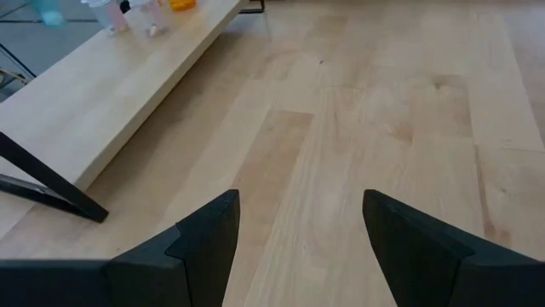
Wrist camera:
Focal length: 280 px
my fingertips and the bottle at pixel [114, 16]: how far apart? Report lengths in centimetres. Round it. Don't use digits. Forty-one centimetres
